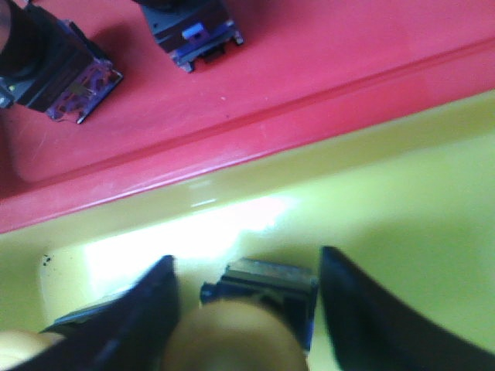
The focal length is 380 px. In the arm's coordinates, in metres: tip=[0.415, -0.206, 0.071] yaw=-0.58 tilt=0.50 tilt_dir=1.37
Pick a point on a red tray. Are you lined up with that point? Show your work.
Red tray: pixel (323, 69)
Spot straight below the gripper: (254, 281)
Offset right in the image: about 0.023 m
Offset up in the image: about 0.084 m
Image right, in the arm's axes = (cos(yaw), sin(yaw)) = (cos(-0.58), sin(-0.58)) = (0.836, -0.548)
Image up, in the arm's axes = (-sin(yaw), cos(yaw)) = (0.548, 0.836)
Move = offset right * image right + offset up * image up = 0.023 * (0.836, -0.548) + 0.084 * (0.548, 0.836) = (0.065, 0.058) m
New position = tip + move = (0.415, -0.206) + (0.065, 0.058) = (0.480, -0.148) m
Distance to move = sqrt(0.065^2 + 0.058^2) = 0.087 m
Lined up (within 0.02 m)? 0.087 >= 0.02, so no
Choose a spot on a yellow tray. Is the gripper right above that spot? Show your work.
Yellow tray: pixel (396, 192)
Spot straight below the gripper: (254, 281)
Offset right in the image: about 0.051 m
Offset up in the image: about 0.028 m
Image right, in the arm's axes = (cos(yaw), sin(yaw)) = (cos(-0.58), sin(-0.58)) = (0.836, -0.548)
Image up, in the arm's axes = (-sin(yaw), cos(yaw)) = (0.548, 0.836)
Move = offset right * image right + offset up * image up = 0.051 * (0.836, -0.548) + 0.028 * (0.548, 0.836) = (0.058, -0.005) m
New position = tip + move = (0.415, -0.206) + (0.058, -0.005) = (0.473, -0.211) m
Distance to move = sqrt(0.058^2 + (-0.005)^2) = 0.058 m
Lined up (within 0.02 m)? 0.058 >= 0.02, so no
